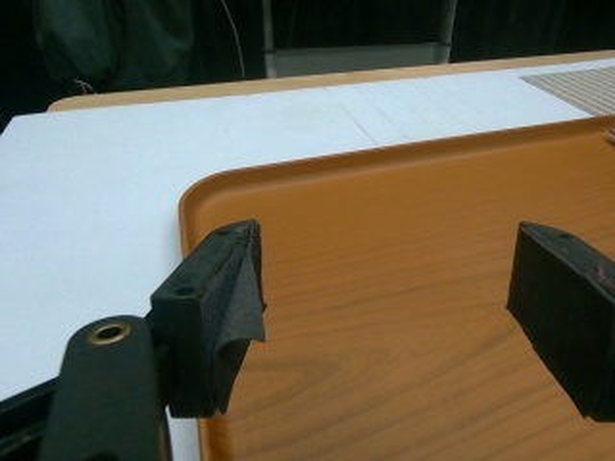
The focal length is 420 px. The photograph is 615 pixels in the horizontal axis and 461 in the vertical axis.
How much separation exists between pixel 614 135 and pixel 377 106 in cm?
20.2

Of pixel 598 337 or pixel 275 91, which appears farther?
pixel 275 91

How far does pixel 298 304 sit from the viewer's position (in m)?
0.196

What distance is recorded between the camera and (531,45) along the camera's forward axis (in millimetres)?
1531

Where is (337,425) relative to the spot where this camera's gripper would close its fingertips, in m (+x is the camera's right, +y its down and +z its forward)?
(-0.009, 0.063, 0.037)

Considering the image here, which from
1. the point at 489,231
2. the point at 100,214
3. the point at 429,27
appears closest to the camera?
the point at 489,231

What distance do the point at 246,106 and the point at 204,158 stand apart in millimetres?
102

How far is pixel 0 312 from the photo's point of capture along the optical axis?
20.8 centimetres

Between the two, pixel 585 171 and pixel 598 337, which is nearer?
pixel 598 337

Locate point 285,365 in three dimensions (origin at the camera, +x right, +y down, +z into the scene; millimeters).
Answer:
(-9, 55, 170)

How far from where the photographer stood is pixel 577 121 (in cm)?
32.4

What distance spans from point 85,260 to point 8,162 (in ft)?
0.488

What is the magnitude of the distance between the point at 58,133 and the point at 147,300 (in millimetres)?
227

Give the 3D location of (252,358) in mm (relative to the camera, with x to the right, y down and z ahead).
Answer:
(-22, 52, 174)

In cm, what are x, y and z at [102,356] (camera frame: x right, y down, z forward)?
(-3.1, 1.9, 6.6)

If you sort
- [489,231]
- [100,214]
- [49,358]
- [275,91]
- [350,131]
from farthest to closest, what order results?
[275,91] → [350,131] → [100,214] → [489,231] → [49,358]

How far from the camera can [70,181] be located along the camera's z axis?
300 millimetres

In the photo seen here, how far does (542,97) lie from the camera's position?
408 millimetres

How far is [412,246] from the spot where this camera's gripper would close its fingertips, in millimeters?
120

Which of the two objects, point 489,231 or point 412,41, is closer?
point 489,231

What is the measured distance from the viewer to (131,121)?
1.229 feet

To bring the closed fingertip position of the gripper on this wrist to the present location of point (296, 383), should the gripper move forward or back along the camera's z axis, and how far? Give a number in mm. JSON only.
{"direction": "forward", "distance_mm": 51}

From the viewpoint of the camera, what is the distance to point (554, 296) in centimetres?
8.1

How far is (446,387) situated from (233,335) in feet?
0.353

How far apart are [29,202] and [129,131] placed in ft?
0.344

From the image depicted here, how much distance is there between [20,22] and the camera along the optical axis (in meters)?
1.011

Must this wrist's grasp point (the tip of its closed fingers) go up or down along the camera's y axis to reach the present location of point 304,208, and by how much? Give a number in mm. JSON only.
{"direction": "up", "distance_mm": 21}
